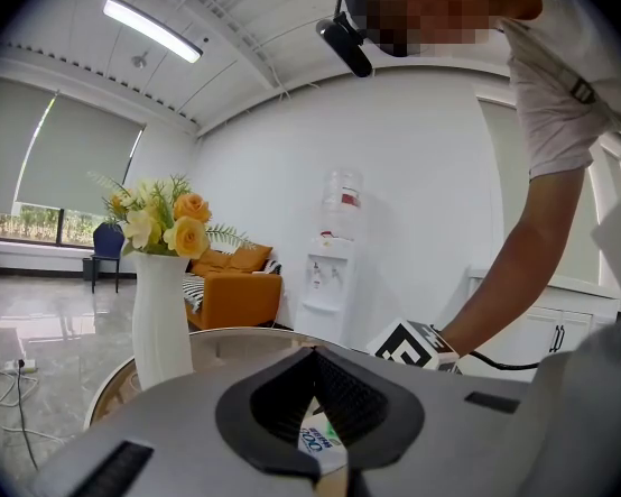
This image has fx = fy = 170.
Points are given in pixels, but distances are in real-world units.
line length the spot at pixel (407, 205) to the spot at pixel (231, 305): 55.2 inches
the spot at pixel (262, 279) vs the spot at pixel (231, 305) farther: the spot at pixel (262, 279)
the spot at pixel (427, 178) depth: 41.1 inches
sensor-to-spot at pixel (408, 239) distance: 42.2 inches
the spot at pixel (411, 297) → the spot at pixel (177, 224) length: 49.1 inches
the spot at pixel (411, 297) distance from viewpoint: 39.9 inches
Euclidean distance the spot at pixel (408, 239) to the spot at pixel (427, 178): 18.9 inches
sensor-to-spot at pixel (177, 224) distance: 5.7 inches
